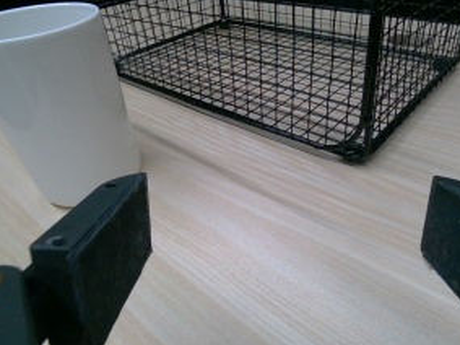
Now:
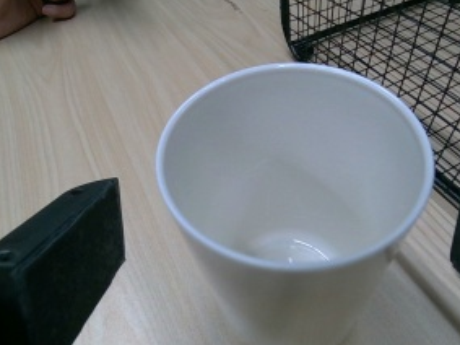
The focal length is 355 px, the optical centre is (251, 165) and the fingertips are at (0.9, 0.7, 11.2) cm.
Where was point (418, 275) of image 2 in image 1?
[188, 151]
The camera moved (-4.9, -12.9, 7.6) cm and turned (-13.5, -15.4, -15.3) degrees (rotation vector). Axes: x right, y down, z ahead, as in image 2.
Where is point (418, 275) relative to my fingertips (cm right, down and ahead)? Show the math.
In image 1: (188, 151)
Lens distortion: small
With the camera's turn undone = (188, 151) rotated by (13.5, 15.4, 15.3) degrees = (301, 62)
Disparity in y = 62 − 275 = -213 px
Pixels from centre = 62 − 165 = -103 px
Depth = (focal length × move down − pixels from centre × move ahead) ÷ disparity = (355 × (-12.9) − (-103) × 7.6) ÷ (-213) = (-4579.5 − (-782.8)) ÷ (-213) = -3796.7 ÷ (-213) = 17.8 cm
Right of the camera ≈ 8.5 cm
Down from the camera ≈ 5.6 cm
From the fingertips = (right, down, depth) − fingertips = (8.5, 5.6, 17.8) − (0.9, 0.7, 11.2) = (7.6, 4.9, 6.6) cm
Would the fingertips close on that exact spot? no
